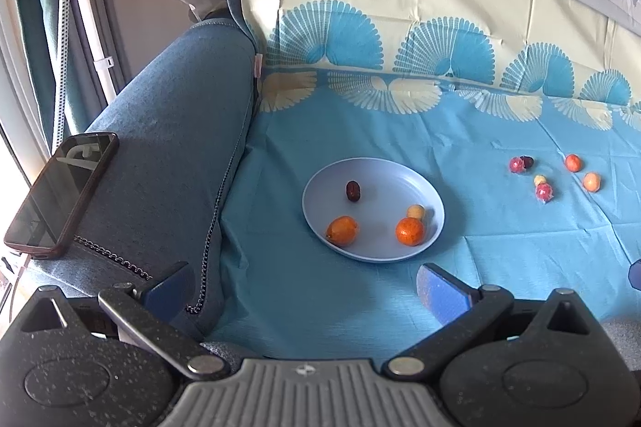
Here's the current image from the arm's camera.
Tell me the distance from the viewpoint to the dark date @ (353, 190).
It's 49.3 cm away.
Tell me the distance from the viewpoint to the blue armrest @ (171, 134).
It's 37.8 cm away.
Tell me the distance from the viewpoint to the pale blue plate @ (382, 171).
It's 52.9 cm away.
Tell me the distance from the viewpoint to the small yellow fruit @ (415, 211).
It's 45.4 cm away.
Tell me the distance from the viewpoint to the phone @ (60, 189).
It's 26.2 cm away.
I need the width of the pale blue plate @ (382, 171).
Close to 20.1 cm.
